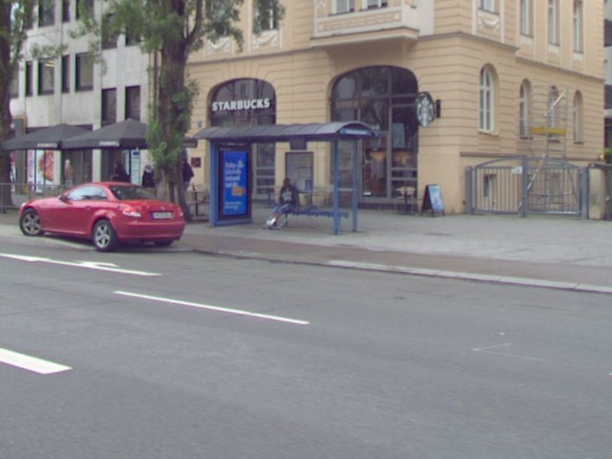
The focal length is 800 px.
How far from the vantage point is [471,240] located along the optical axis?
60.1 ft

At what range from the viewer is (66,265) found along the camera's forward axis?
13.0 metres

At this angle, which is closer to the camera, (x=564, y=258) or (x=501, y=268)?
(x=501, y=268)

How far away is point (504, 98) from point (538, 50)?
587cm

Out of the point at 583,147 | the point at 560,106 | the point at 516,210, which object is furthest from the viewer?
the point at 583,147

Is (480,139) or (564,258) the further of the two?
(480,139)

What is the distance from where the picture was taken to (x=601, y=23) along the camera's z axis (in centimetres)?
3784

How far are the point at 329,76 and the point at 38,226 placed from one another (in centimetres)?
1380

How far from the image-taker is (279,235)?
19.5 m

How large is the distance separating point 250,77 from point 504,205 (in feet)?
33.7

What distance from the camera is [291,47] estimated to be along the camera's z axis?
94.7 ft

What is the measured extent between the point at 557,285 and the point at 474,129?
47.3 feet

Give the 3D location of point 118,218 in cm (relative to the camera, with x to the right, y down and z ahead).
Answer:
(-359, -20, 1527)

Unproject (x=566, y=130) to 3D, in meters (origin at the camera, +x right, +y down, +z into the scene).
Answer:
(9.83, -3.70, 31.09)

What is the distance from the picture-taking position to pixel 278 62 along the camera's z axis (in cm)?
2924

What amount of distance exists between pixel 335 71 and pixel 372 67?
1.45 m

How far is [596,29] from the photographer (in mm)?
37220

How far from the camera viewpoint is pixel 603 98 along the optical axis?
125ft

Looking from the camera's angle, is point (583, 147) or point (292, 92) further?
point (583, 147)

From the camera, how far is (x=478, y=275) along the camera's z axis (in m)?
12.7

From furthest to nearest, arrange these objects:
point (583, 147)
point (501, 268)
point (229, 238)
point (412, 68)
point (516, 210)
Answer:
point (583, 147) > point (516, 210) > point (412, 68) > point (229, 238) > point (501, 268)

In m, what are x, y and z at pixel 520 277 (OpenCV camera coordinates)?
(3.18, 0.68, 12.40)

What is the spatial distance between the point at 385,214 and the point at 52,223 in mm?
11728
